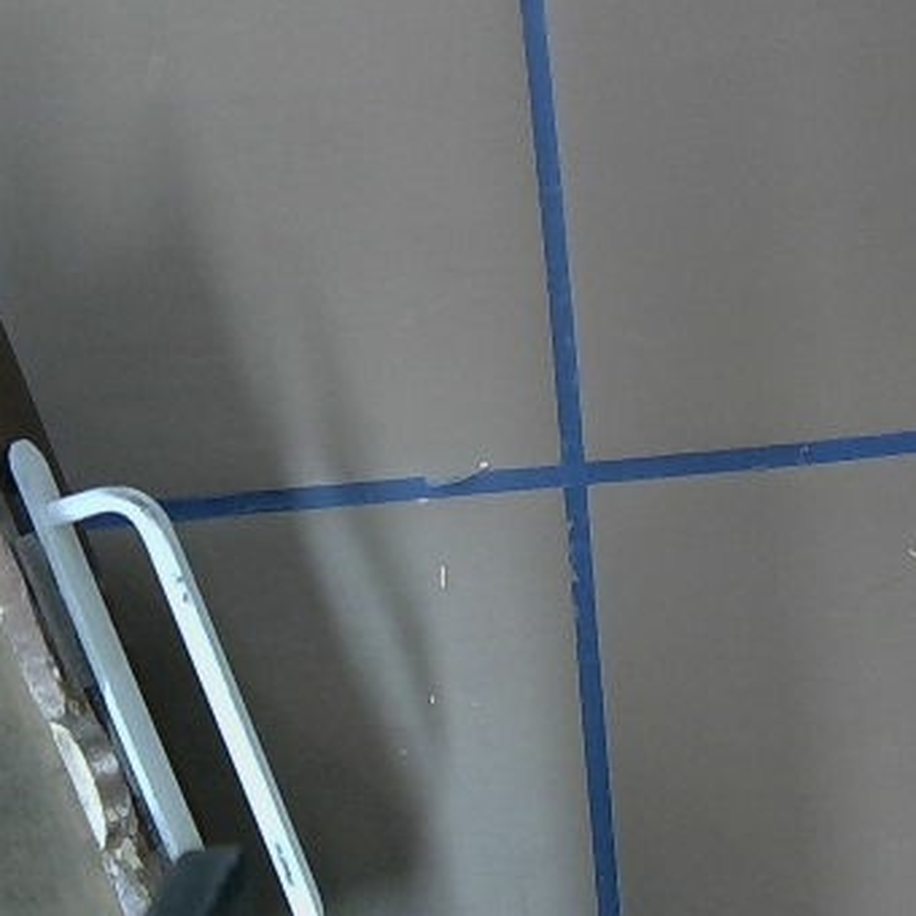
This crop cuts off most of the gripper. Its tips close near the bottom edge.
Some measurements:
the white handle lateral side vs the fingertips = Left.
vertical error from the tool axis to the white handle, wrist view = Up 1.0 cm.
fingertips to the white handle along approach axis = 22.2 cm.
